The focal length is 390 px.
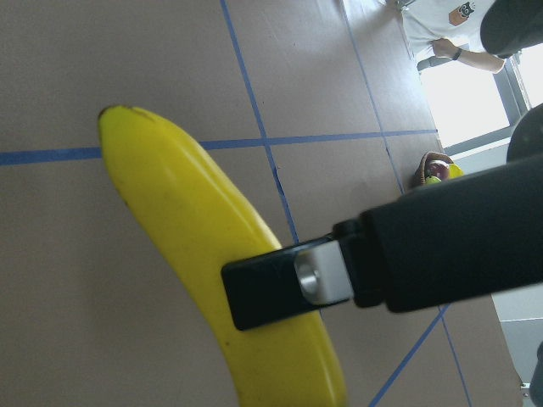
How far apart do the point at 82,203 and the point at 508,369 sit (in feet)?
3.96

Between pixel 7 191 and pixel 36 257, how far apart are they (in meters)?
0.05

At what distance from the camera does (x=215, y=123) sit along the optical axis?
469 mm

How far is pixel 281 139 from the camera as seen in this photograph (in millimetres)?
561

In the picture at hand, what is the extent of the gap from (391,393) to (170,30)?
598 millimetres

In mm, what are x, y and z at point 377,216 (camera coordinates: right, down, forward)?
(33, 4, 124)

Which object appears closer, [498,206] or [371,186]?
[498,206]

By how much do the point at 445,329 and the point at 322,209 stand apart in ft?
1.48

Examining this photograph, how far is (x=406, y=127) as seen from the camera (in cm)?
96.4

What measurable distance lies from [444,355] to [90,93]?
779mm

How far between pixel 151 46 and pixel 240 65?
0.14 m

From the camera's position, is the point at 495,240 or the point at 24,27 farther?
the point at 24,27

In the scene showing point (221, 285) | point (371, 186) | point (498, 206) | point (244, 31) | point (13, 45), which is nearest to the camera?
point (498, 206)

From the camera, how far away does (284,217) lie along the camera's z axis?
1.715 ft

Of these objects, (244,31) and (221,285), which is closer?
(221,285)

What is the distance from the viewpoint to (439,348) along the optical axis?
2.565ft

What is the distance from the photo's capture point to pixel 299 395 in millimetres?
154

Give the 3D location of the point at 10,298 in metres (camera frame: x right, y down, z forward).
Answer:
(-0.182, 0.065, 0.274)

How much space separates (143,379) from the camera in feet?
1.08

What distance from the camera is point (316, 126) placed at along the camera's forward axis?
0.64m

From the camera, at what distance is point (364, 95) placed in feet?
2.69

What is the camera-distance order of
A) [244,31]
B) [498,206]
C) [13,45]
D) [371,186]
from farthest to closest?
[371,186], [244,31], [13,45], [498,206]

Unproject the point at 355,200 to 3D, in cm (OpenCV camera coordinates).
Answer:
(14.6, -0.8, 68.0)
